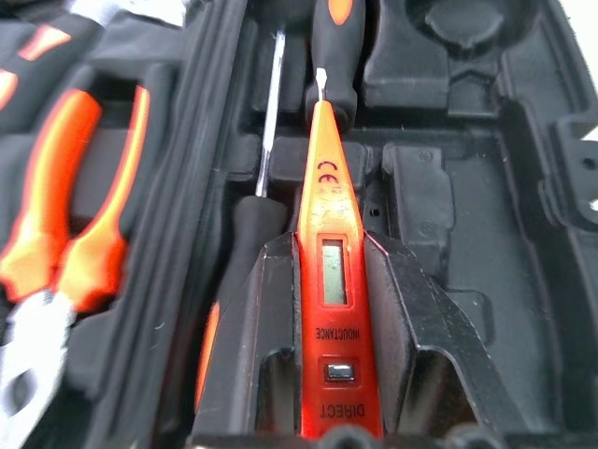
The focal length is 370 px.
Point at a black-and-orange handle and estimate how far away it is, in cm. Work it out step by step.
Position in the image: (339, 19)
Edge pixels: (312, 61), (357, 65)
Size in the image = sqrt((357 - 312)^2 + (65 - 61)^2) = 45 px
Real size: about 1.9 cm
Depth = focal length * real size / size in the image = 370 * 1.9 / 45 = 15.6 cm
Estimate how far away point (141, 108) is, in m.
0.142
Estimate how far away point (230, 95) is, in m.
0.148
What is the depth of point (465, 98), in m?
0.153
